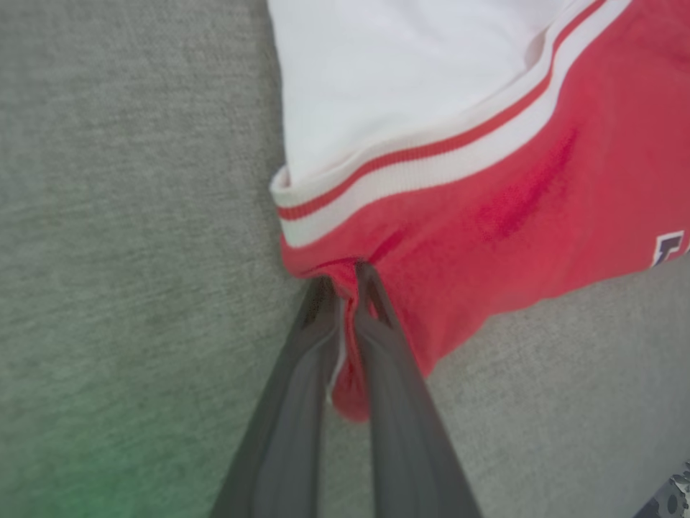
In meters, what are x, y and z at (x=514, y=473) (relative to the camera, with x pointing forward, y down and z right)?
(0.116, 0.072, 0.057)

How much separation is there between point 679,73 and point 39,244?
9.89 inches

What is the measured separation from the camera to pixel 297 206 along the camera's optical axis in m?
0.088

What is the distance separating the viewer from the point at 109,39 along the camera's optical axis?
8.2 centimetres

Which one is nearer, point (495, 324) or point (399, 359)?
point (399, 359)

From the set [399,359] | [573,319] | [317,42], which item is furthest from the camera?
[573,319]

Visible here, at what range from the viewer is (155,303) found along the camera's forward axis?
0.082 metres

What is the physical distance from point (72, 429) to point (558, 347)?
14.3 cm

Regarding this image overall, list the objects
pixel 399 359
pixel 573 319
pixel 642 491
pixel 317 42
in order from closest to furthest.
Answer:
1. pixel 399 359
2. pixel 317 42
3. pixel 573 319
4. pixel 642 491

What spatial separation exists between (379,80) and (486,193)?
50mm

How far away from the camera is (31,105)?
0.252 ft

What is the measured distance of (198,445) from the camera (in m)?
0.084

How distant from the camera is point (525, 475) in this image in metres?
0.118

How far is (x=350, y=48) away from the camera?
0.323ft

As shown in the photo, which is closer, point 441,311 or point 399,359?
point 399,359

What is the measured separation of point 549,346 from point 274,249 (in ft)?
0.332

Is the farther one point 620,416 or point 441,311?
point 620,416

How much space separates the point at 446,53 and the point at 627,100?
0.303 ft

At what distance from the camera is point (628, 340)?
0.138 meters

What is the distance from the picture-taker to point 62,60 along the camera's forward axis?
0.079 metres

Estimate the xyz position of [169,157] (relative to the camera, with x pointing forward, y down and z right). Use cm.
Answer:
(8.4, -2.4, -4.2)

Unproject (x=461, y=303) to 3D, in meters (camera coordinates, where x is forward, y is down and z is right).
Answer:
(0.107, 0.013, 0.036)

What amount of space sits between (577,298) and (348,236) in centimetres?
9.4
